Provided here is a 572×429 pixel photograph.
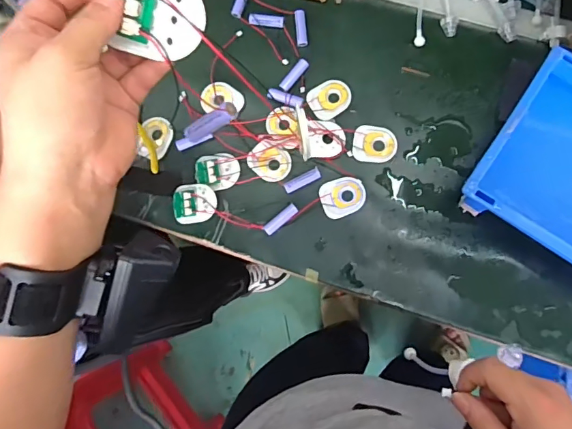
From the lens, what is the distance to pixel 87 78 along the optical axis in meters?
0.224

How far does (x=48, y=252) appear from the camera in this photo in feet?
0.782

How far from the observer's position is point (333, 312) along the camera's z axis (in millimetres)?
1330

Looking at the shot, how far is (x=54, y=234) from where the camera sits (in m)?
0.237

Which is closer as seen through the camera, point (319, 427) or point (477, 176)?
point (319, 427)

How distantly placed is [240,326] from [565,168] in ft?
3.559

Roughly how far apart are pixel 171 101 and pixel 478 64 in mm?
440

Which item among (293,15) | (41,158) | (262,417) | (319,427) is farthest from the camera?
(293,15)

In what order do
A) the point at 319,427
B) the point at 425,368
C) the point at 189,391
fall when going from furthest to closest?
1. the point at 189,391
2. the point at 425,368
3. the point at 319,427

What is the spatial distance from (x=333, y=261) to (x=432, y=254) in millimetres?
129

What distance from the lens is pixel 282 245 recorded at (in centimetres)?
59.9

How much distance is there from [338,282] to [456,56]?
0.362m

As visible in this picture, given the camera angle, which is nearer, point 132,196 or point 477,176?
point 477,176

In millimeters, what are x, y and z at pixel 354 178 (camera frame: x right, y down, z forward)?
(95, -50, 587)

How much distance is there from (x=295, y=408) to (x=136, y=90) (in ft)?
1.048

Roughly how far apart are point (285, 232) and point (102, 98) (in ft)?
1.267

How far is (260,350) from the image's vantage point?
1.391 metres

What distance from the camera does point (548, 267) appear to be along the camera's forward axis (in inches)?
21.34

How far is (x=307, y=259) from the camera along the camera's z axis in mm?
595

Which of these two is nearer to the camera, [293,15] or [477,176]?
[477,176]

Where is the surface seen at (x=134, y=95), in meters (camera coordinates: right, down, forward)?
(-0.089, -0.073, 0.274)

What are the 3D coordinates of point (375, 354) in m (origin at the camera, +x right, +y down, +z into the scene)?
(0.258, 0.383, 1.261)

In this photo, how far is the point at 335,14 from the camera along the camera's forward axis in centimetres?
62.3
